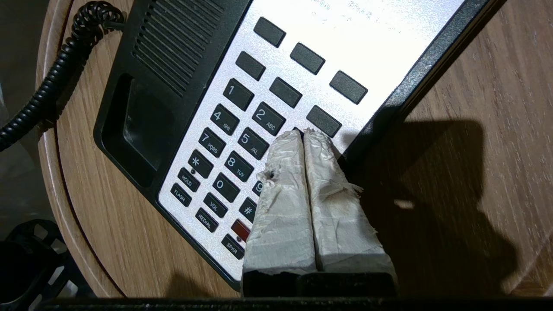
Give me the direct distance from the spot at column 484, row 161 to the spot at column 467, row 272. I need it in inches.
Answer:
It comes to 2.3 in.
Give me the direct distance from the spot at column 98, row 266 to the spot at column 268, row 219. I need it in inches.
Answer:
It comes to 9.7 in.
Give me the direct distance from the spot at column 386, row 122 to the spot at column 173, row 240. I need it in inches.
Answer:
It comes to 7.2 in.
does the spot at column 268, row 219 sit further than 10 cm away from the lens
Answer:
No.
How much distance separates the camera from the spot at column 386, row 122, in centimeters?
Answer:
Maybe 12.2 cm.
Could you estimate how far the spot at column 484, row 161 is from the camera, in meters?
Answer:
Maybe 0.138 m.
